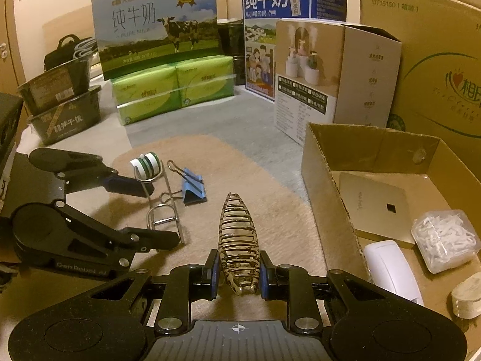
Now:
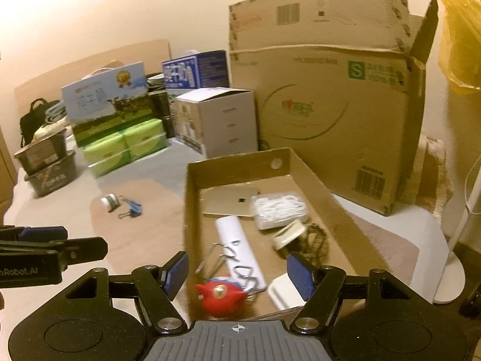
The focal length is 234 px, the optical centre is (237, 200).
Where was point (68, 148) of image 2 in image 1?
[93, 84]
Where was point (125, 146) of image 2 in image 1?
[175, 84]
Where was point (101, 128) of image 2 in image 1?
[142, 56]
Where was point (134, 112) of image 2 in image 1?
[194, 41]
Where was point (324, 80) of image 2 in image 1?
out of view
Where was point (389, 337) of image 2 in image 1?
on the gripper
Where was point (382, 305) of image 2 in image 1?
on the gripper
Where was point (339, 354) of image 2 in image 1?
on the gripper
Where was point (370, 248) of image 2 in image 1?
out of view
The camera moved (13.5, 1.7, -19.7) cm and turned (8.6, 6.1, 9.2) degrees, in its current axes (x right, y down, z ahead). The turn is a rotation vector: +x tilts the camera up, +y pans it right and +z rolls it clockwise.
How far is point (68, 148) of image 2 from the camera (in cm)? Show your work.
Same point in image 1: (93, 84)
Lens distortion: too large to triangulate
Depth ≈ 65.8 cm
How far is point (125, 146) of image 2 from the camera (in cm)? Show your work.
Same point in image 1: (175, 84)
Lens distortion: too large to triangulate
Depth ≈ 62.7 cm
